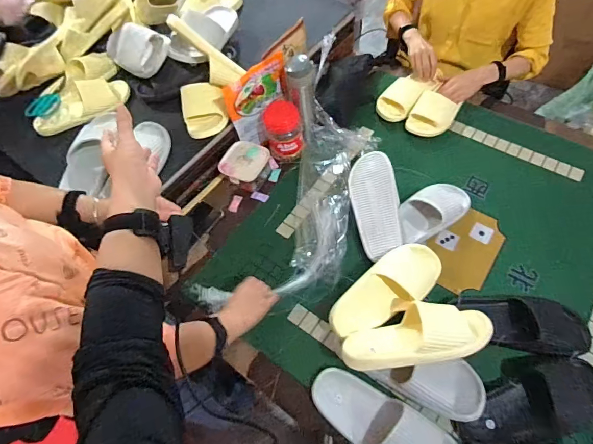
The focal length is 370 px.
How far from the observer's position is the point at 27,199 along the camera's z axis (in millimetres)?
624

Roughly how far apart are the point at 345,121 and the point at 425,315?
58.2 centimetres

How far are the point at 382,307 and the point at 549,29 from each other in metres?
0.85

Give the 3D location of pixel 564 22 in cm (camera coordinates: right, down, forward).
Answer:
(111.5, -82.9, 145.0)

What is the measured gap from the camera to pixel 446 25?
1001mm

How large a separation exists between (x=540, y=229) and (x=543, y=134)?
266mm

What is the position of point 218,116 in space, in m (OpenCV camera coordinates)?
(-0.184, -0.253, 0.902)

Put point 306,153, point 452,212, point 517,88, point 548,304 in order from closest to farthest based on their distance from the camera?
point 548,304 < point 452,212 < point 306,153 < point 517,88

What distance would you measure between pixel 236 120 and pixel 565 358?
0.83m

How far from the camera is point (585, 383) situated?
61.3 centimetres

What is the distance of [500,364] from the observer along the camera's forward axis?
65.4 centimetres

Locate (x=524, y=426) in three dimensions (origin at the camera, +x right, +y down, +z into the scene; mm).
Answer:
(391, 348, 614)

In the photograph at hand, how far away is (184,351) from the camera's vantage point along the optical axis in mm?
527

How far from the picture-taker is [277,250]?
0.84 metres

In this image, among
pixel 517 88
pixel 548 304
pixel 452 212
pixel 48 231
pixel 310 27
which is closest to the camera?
pixel 48 231

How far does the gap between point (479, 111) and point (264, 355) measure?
32.12 inches

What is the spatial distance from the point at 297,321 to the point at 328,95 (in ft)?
2.01

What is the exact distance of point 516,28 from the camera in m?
0.95

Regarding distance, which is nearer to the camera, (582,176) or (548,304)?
(548,304)

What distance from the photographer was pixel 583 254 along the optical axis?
0.74 metres

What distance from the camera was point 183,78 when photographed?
95.0 cm

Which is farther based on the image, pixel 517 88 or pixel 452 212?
pixel 517 88

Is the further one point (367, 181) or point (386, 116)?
point (386, 116)
